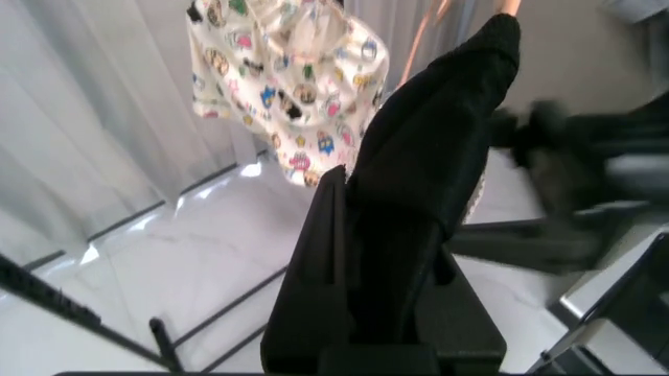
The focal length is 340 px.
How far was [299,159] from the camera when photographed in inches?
32.56

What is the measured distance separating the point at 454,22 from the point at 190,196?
63.28 inches

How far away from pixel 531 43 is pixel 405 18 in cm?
60.4

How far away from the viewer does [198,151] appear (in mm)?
1528

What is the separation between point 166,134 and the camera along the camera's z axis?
4.562ft

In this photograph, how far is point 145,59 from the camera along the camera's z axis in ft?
3.788

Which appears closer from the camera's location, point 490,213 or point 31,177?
point 31,177

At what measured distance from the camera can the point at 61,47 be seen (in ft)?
3.205

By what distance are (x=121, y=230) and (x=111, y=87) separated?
61.7 centimetres

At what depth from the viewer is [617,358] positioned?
0.378 metres

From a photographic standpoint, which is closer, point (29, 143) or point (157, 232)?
point (29, 143)

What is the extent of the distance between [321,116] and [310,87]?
0.070 m

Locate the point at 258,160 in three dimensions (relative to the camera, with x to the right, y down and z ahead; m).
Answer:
(-0.364, -0.149, 1.685)

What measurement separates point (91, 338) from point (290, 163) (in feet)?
3.293

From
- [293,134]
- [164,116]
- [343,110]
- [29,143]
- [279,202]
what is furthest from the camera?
[279,202]

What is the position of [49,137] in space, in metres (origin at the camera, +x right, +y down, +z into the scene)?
(-0.946, -0.179, 1.126)

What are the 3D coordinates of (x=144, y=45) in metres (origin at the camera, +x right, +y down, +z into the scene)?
(-0.623, -0.483, 1.120)

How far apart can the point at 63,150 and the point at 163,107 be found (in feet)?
1.207

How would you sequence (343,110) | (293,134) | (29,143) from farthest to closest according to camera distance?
(29,143) → (293,134) → (343,110)

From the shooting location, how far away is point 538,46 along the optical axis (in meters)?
1.377

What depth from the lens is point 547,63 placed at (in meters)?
1.380

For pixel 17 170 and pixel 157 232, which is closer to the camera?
pixel 17 170

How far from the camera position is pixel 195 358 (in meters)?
1.133
